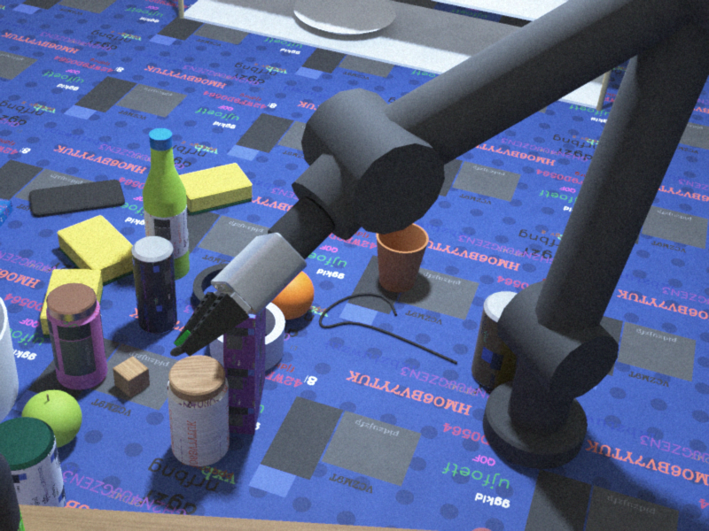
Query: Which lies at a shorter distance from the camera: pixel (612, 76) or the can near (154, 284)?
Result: can near (154, 284)
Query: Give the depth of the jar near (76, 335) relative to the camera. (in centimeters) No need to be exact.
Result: 120
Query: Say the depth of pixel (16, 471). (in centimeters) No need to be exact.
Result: 103
